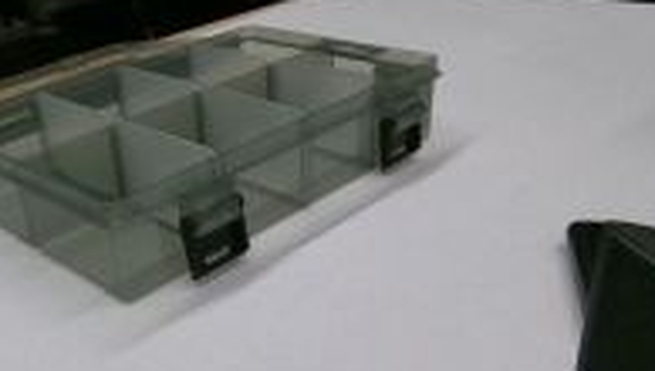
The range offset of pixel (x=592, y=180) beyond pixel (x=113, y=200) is 10cm.
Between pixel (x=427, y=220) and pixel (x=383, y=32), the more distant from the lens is pixel (x=383, y=32).
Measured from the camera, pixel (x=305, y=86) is 36cm away.
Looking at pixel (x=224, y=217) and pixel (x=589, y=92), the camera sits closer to pixel (x=224, y=217).
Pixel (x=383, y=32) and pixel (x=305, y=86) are 23cm apart.
